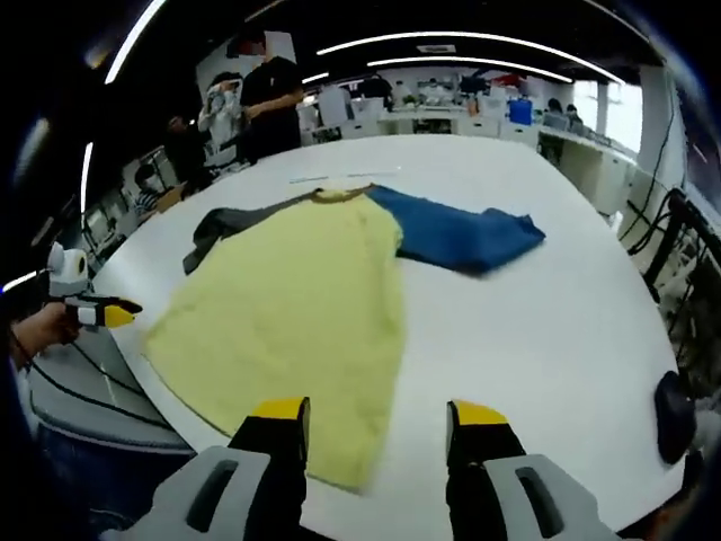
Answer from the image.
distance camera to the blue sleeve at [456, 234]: 0.271 m.
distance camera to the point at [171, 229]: 0.605 m.
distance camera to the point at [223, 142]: 1.186 m.
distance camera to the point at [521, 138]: 1.544 m.
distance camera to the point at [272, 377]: 0.179 m.
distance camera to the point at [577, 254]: 0.228 m.
